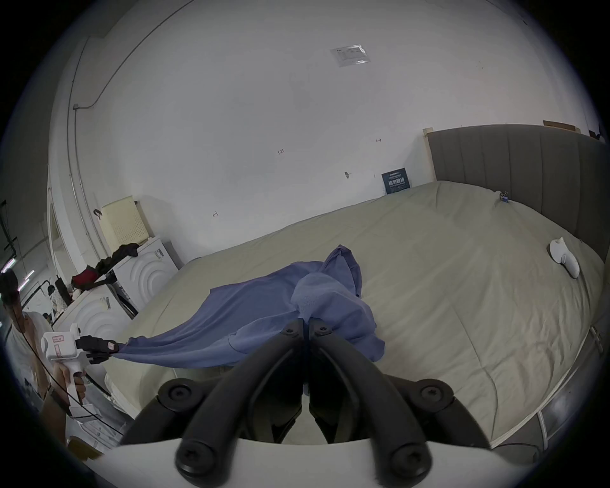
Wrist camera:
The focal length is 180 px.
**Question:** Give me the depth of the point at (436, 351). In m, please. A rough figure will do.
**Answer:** Around 0.20 metres.

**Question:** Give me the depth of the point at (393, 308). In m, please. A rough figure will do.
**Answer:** Around 0.32 metres.

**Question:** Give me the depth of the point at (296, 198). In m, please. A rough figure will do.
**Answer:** Around 1.15 metres.

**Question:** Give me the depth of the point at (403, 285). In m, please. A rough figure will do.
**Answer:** Around 0.36 metres.

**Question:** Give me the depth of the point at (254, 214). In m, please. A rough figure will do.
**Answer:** Around 1.22 metres.

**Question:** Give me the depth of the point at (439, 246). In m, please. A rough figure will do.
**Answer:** Around 0.41 metres.

